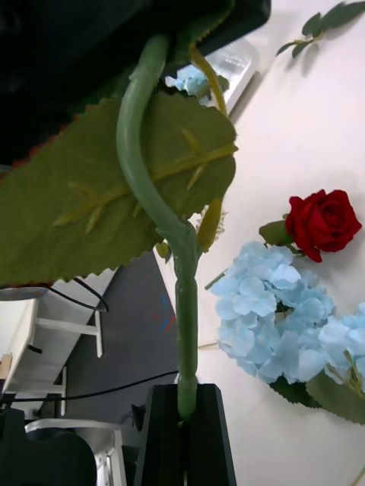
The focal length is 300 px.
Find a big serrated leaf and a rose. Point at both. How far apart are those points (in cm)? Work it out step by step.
Big serrated leaf: pixel (340, 400), depth: about 31.6 cm
Rose: pixel (332, 222), depth: about 34.4 cm
Offset across the image: about 19.3 cm
Depth offset = 34.4 - 31.6 = 2.8 cm
Distance = sqrt(offset across the image^2 + depth offset^2) = sqrt(19.3^2 + 2.8^2) = 19.5 cm
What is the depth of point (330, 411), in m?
0.318
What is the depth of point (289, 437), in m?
0.362
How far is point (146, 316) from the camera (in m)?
2.329
